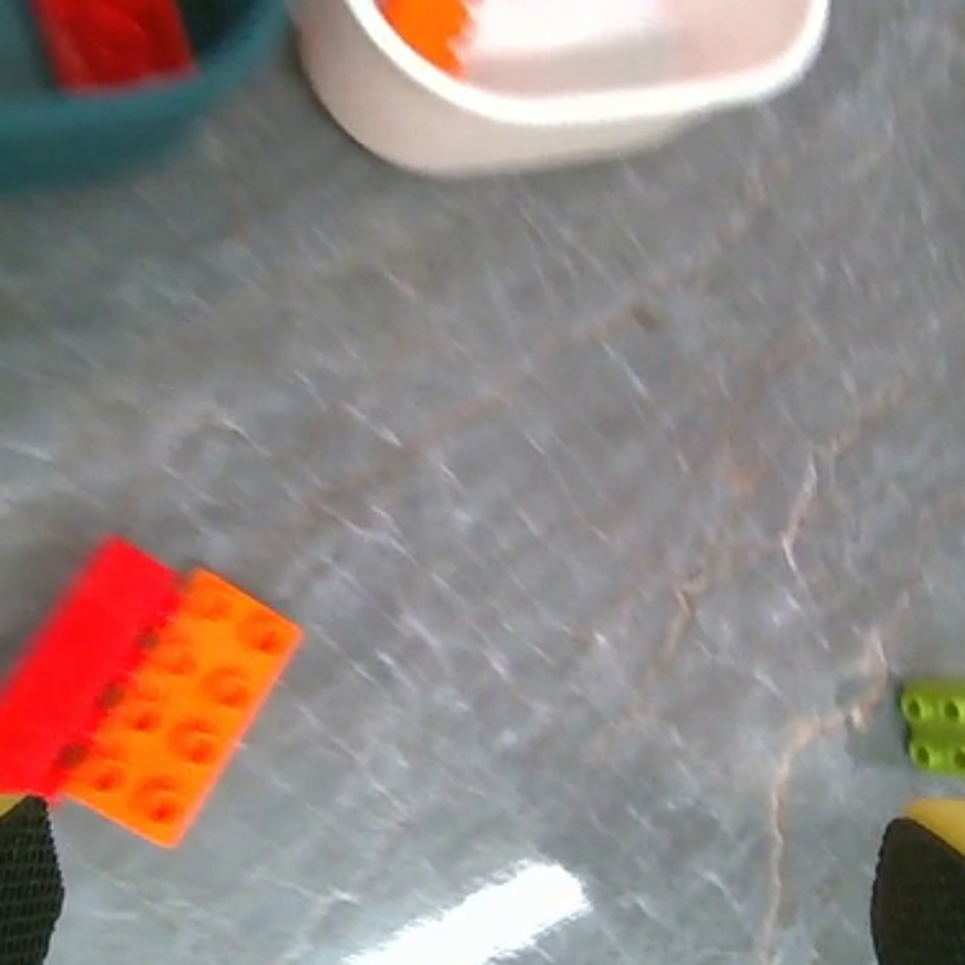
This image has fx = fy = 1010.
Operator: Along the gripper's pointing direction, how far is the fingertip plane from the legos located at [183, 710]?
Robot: 13.2 cm.
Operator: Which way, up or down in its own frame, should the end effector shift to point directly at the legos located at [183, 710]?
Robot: Down.
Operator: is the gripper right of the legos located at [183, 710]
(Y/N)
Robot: Y.
